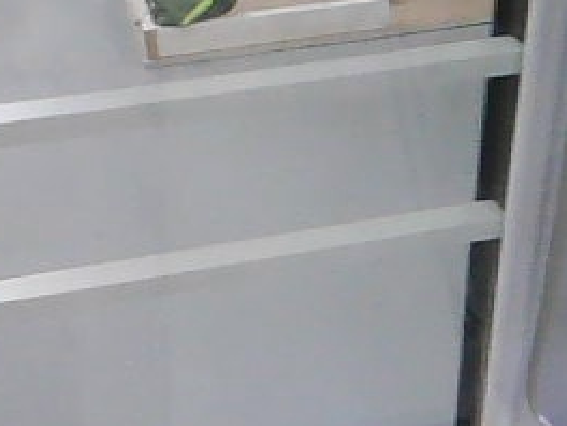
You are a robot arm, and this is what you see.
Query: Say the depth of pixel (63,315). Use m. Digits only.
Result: 0.398
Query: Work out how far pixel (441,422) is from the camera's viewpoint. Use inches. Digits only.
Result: 18.6
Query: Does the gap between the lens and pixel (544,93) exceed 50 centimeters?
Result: no
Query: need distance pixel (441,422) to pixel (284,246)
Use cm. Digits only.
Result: 13.1
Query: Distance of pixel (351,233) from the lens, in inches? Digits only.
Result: 16.0
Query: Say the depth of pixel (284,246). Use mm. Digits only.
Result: 397
